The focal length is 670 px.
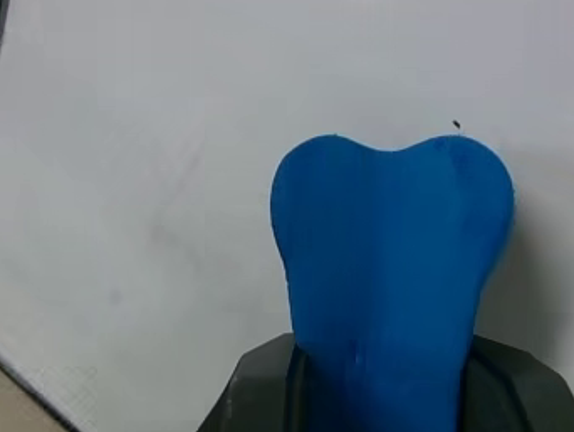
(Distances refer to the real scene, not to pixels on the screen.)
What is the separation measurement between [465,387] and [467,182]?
0.087 ft

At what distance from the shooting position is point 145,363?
6.21 inches

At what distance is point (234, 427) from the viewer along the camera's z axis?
69mm

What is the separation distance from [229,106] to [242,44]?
1.2cm

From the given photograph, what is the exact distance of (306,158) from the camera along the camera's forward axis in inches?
3.56

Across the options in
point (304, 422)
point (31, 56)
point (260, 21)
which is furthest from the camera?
point (31, 56)

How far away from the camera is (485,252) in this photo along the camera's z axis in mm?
82

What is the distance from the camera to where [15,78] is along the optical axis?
154 millimetres

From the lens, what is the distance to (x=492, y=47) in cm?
10.2

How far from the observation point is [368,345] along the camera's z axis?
0.09m

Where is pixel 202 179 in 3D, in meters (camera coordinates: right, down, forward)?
(-0.017, -0.007, 0.135)

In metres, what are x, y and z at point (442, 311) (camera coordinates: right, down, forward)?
(0.020, 0.012, 0.083)

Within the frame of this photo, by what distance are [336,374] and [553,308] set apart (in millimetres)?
41

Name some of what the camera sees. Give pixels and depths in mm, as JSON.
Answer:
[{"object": "eraser", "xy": [388, 288], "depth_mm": 85}, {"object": "board", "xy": [197, 84], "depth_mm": 130}]

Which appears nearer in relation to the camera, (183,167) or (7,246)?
(183,167)

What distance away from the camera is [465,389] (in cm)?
8.4

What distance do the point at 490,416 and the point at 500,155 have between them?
45 mm

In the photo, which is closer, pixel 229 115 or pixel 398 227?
pixel 398 227
